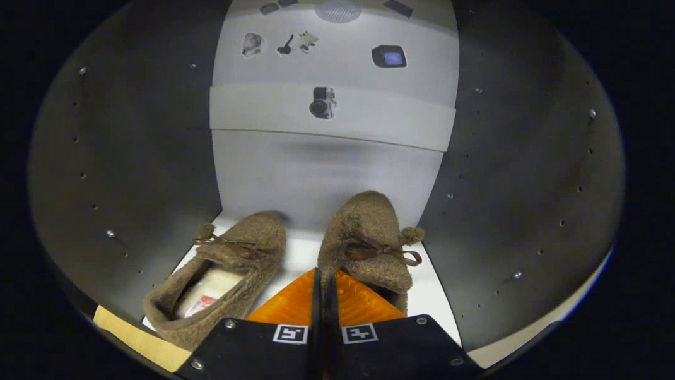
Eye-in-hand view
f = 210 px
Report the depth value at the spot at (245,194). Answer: Approx. 30.9 cm
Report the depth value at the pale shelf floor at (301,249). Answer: Approx. 28.1 cm
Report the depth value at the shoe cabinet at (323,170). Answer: Approx. 29.0 cm
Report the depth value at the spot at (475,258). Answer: Approx. 18.1 cm
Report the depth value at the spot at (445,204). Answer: Approx. 26.6 cm
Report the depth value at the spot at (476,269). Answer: Approx. 17.2 cm
